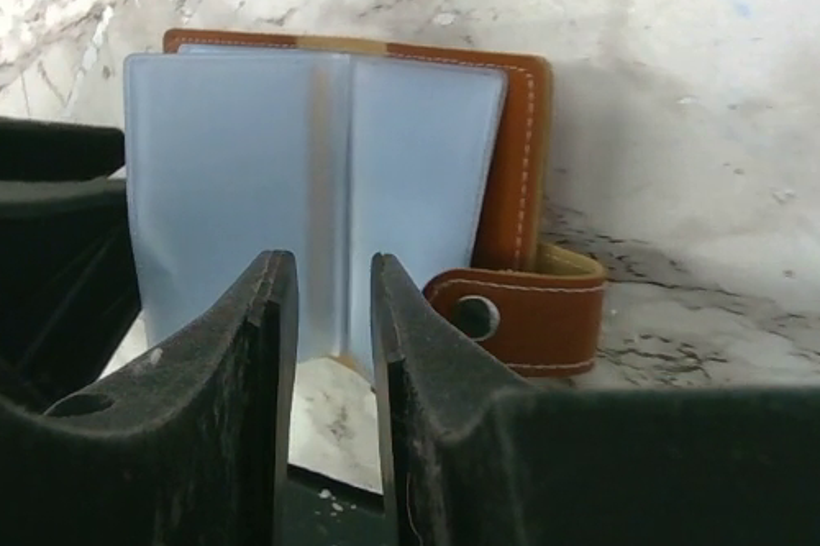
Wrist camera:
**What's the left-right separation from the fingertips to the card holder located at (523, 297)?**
Right 1.5 inches

